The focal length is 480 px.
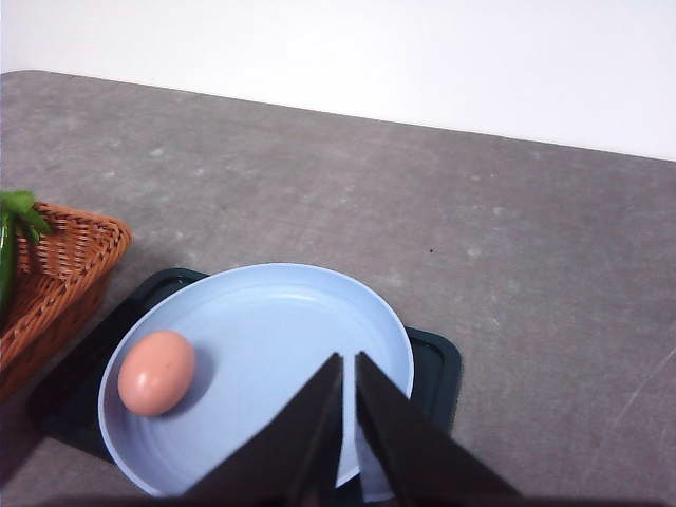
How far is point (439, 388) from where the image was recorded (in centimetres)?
33.1

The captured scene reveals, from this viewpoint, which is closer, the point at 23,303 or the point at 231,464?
the point at 231,464

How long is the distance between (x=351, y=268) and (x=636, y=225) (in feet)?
1.014

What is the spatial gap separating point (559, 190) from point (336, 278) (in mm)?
324

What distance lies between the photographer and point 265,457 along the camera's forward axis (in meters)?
0.074

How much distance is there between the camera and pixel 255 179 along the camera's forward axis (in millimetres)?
565

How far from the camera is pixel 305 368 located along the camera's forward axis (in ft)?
1.112

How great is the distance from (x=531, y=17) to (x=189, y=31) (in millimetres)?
482

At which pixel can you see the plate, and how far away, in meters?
(275, 338), 0.359 meters

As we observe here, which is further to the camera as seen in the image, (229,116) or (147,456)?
(229,116)

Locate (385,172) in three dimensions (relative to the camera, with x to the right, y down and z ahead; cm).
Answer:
(4.6, -9.7, 58.4)

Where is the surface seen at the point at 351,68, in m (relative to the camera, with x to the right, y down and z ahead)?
(0.006, -0.261, 0.678)

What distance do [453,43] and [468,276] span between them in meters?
0.345

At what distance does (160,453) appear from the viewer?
28.4cm

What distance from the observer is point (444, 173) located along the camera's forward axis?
58.4 centimetres

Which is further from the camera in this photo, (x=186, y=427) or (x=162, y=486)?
(x=186, y=427)

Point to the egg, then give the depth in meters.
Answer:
[156,372], 0.289 meters

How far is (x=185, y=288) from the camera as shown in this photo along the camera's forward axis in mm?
369

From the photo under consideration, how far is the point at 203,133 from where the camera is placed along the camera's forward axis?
0.658 metres
